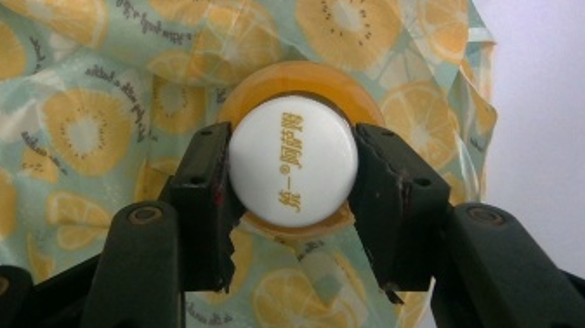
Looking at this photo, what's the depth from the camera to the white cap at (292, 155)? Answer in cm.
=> about 9.1 centimetres
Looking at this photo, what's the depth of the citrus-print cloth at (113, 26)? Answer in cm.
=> about 16.7 centimetres
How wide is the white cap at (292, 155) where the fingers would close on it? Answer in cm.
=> about 3.1 centimetres
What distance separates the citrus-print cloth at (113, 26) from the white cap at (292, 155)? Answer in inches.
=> about 4.7 inches
